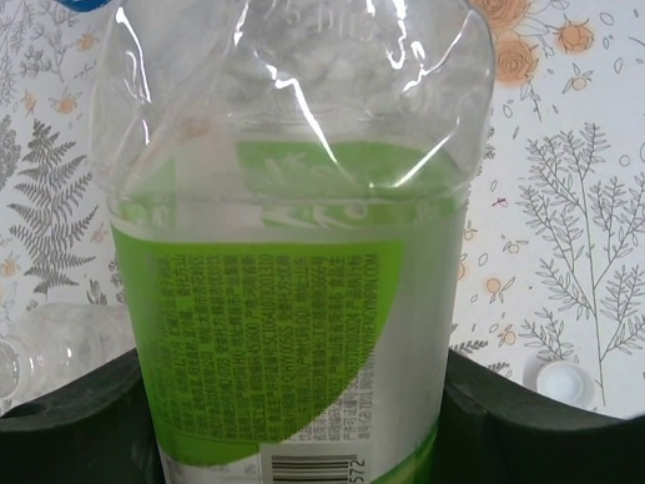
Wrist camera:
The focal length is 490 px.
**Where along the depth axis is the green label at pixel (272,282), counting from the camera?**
0.062 m

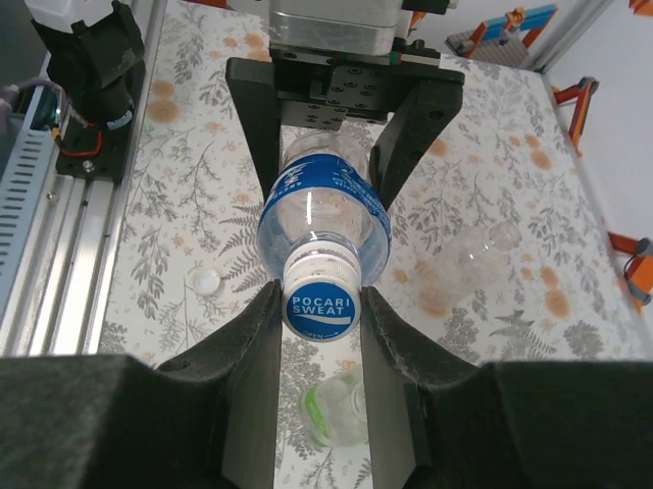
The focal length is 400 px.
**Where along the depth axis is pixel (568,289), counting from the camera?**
0.581 m

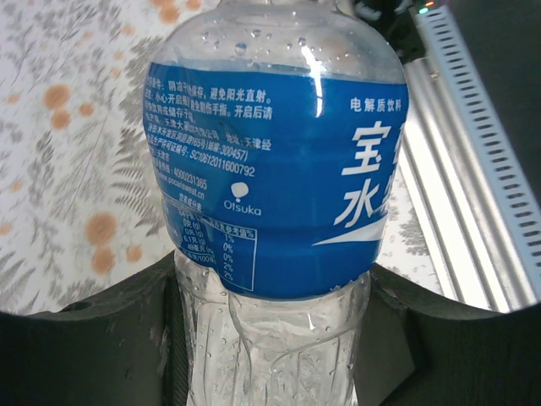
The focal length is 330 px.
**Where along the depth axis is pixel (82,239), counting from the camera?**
0.406 m

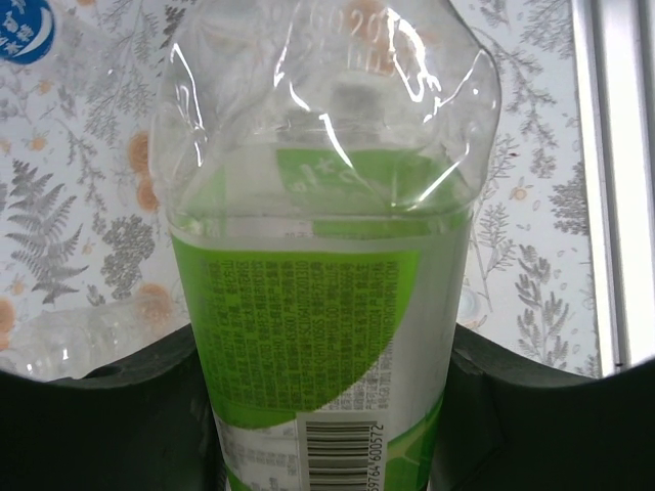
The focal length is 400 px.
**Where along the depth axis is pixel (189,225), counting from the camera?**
0.064 m

